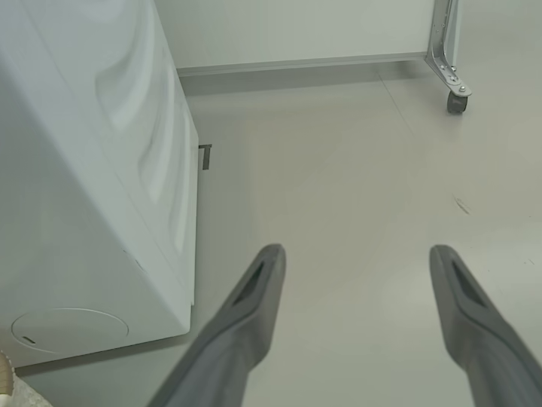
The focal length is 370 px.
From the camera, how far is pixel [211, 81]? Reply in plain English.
That's 998 mm.

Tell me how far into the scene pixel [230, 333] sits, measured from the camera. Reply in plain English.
About 77 mm from the camera.

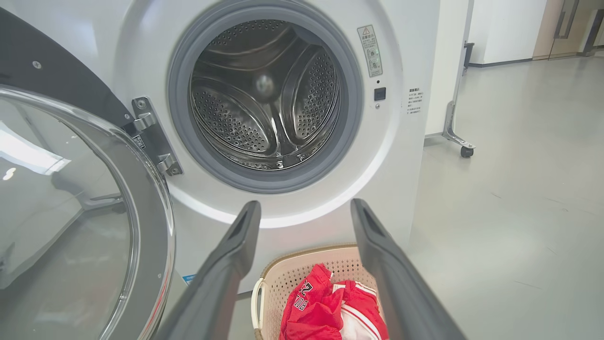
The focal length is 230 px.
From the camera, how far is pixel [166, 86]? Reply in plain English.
That's 353 mm.

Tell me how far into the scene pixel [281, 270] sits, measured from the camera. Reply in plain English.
About 539 mm from the camera.

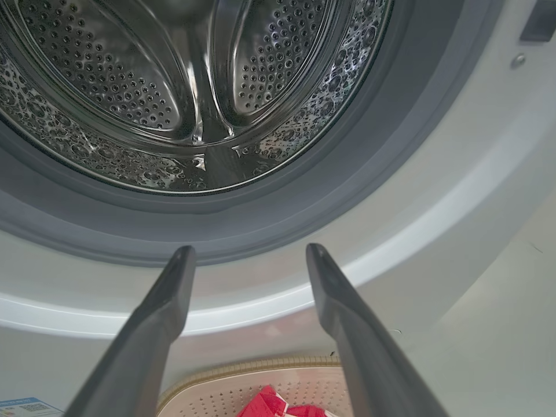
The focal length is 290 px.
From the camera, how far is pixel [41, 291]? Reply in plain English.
That's 196 mm.

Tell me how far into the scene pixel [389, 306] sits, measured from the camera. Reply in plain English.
About 327 mm from the camera.

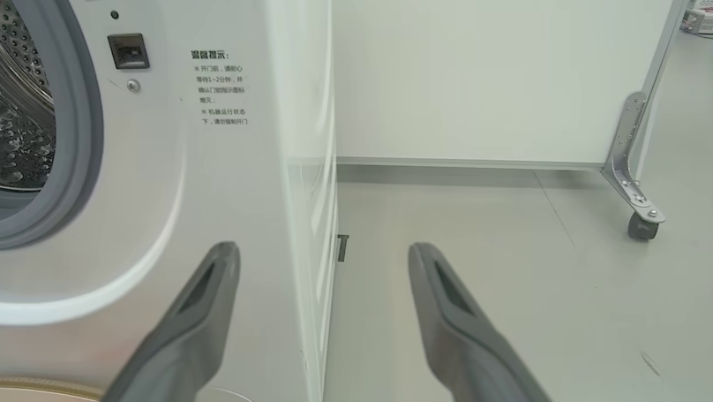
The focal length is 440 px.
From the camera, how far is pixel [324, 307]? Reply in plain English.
That's 566 mm.

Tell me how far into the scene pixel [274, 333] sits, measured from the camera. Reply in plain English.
About 372 mm from the camera.

